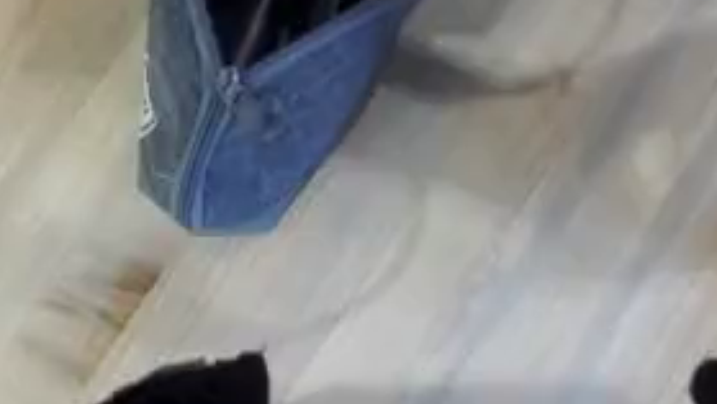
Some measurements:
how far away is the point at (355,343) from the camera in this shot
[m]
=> about 0.468 m
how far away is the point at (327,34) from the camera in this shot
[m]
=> about 0.424 m
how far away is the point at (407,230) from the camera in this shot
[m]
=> about 0.483 m
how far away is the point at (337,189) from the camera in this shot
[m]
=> about 0.490 m
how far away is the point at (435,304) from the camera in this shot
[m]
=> about 0.472 m
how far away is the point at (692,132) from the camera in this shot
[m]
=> about 0.491 m
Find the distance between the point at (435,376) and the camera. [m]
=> about 0.463 m
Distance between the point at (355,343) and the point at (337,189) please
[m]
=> about 0.081 m
